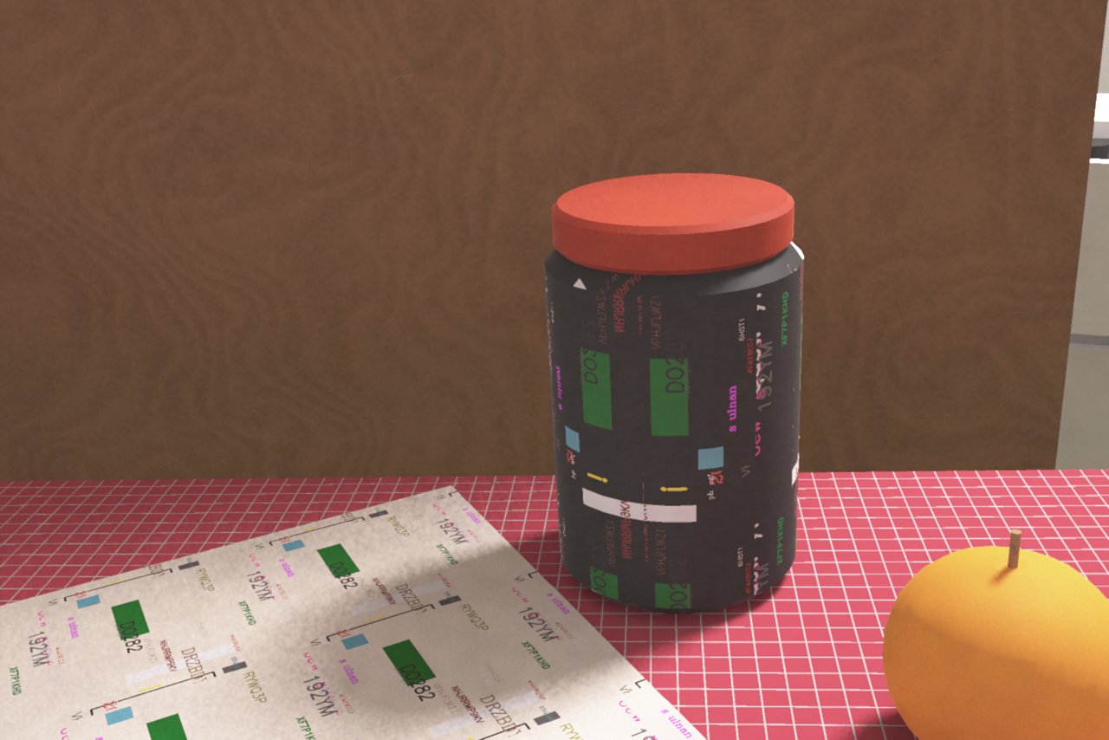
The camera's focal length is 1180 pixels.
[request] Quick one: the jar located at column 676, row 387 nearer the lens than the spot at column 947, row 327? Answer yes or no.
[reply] yes
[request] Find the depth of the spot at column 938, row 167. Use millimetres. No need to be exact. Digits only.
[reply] 553
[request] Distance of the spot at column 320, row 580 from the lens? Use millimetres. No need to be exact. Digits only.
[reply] 425
